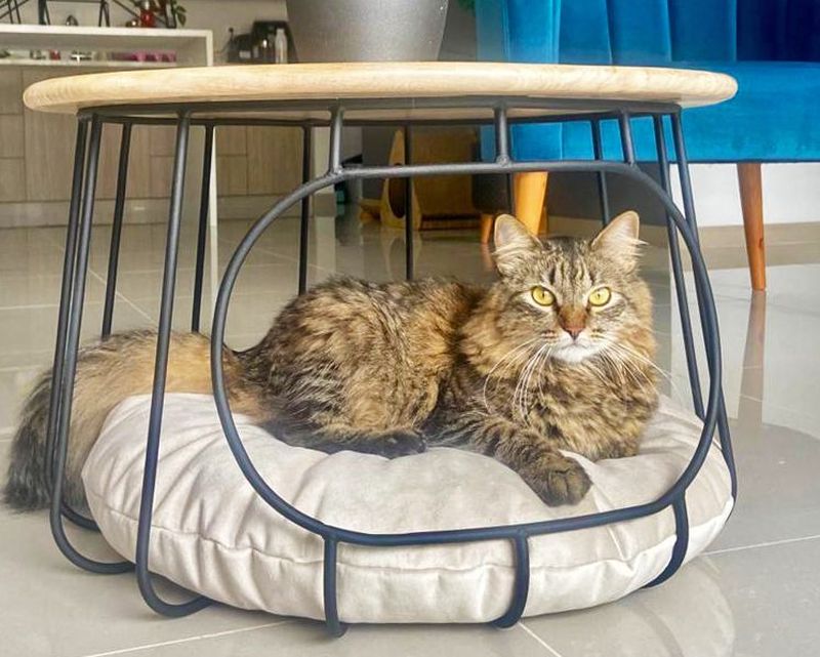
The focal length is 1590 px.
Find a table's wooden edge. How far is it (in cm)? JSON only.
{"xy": [387, 83], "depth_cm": 121.6}
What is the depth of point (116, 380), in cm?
161.7
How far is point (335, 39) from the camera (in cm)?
146.1
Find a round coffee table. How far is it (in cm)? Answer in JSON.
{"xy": [363, 109], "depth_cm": 132.4}
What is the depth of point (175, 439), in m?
1.498
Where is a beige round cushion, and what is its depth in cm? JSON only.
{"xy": [385, 502], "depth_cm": 134.4}
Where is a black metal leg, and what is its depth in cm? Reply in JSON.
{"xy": [161, 388], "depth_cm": 132.1}
